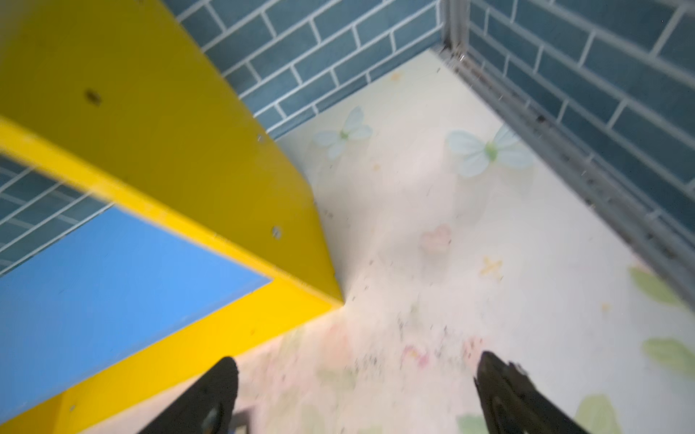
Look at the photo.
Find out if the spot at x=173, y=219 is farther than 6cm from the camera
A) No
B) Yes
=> B
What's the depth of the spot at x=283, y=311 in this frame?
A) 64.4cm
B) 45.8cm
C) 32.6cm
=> C
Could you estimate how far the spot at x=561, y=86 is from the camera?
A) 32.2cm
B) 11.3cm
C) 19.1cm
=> A
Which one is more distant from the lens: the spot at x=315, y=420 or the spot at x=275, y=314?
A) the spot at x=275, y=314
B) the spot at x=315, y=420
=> A
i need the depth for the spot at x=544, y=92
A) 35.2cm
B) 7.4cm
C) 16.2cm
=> A
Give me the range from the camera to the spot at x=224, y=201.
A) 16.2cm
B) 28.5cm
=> A
